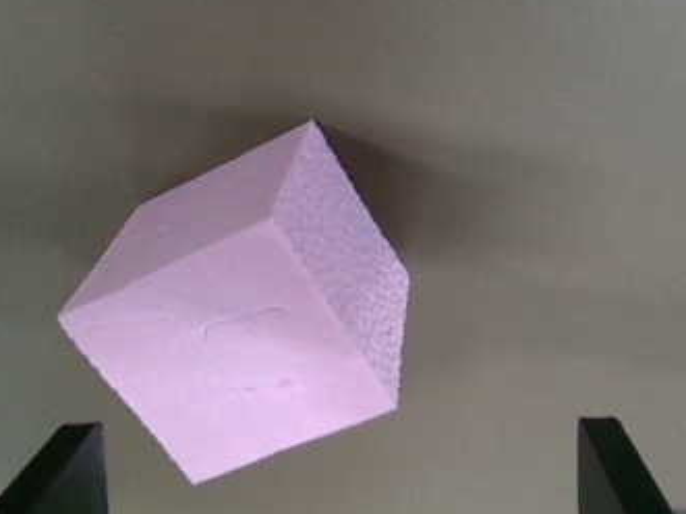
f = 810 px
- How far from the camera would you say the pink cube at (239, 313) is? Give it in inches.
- 7.3 inches
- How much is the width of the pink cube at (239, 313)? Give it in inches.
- 3.2 inches
